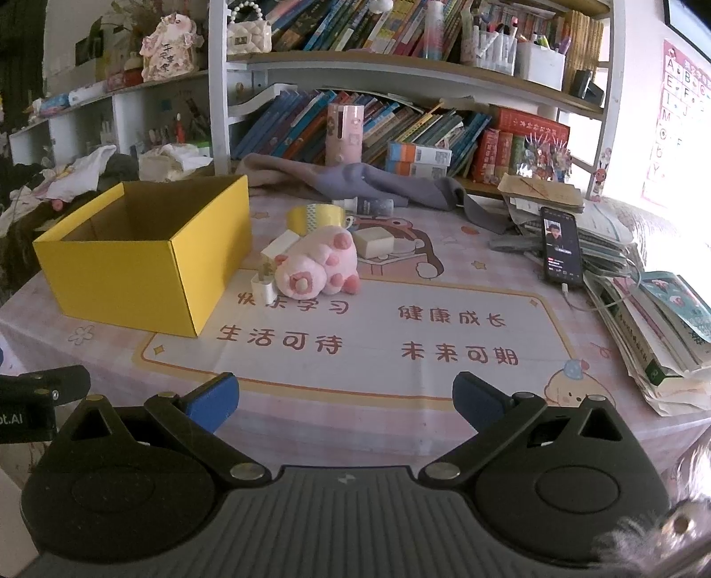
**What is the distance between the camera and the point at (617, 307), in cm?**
36.9 centimeters

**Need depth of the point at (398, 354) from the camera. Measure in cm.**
33.4 centimeters

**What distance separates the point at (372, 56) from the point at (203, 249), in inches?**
22.5 inches

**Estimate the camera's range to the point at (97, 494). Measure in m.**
0.040 meters

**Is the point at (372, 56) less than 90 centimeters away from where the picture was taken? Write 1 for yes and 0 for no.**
1

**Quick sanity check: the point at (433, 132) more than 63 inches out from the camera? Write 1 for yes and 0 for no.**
0

